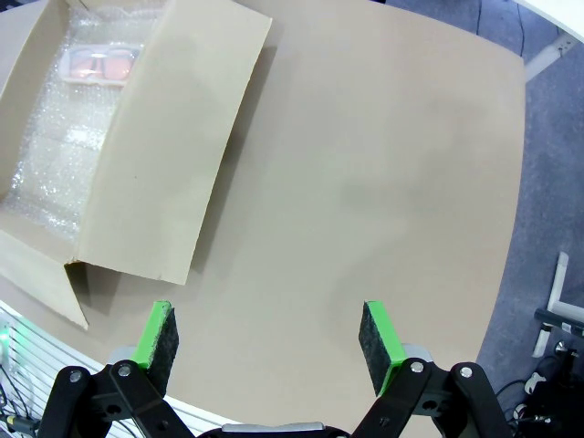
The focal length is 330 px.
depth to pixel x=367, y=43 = 379 millimetres
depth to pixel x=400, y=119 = 372 millimetres
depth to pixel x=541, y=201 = 1207 millimetres
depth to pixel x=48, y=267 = 303 millimetres
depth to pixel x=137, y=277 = 389 millimetres
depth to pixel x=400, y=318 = 363 millimetres
